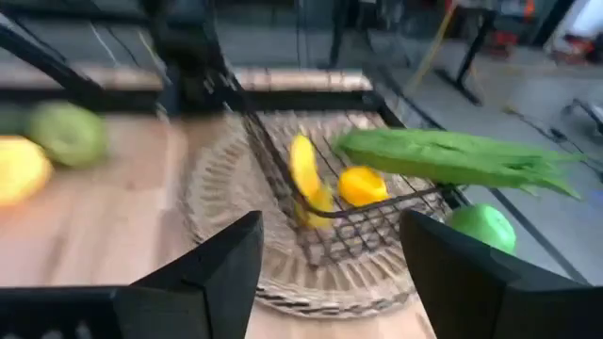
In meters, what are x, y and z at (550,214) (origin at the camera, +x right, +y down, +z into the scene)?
(1.461, 0.267, 1.818)

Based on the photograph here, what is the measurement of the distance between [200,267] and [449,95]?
10.365 feet

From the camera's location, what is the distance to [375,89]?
682mm

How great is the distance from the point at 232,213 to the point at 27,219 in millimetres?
222

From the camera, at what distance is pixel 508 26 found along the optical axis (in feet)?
12.866

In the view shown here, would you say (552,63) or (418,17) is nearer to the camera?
(418,17)

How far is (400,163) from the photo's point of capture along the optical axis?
338mm

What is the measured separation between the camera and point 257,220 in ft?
0.314

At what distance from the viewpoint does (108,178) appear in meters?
0.399

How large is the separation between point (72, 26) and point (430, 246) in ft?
2.981

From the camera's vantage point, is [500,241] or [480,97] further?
[480,97]

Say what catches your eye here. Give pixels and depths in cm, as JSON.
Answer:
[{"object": "basket", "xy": [344, 234], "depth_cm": 38.2}]

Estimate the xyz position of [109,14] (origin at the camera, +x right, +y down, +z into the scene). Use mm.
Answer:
(-460, -361, 702)

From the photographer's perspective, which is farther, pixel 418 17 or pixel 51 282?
pixel 418 17

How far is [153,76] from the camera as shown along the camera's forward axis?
0.599 meters

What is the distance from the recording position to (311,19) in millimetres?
3265

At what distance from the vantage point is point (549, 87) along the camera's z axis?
3.419 meters

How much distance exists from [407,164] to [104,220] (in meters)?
0.350
